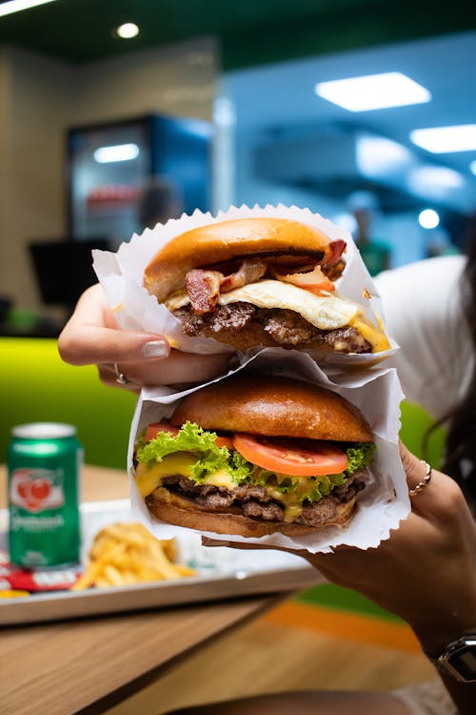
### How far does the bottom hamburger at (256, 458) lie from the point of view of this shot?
Approx. 525 millimeters

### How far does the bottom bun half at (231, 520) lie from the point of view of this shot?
Approx. 530 millimeters

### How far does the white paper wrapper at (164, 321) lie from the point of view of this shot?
Approx. 545 millimeters

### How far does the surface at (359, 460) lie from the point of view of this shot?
Approx. 547 millimeters

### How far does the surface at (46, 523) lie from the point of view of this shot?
Approx. 643 millimeters

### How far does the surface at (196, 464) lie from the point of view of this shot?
Approx. 533 millimeters

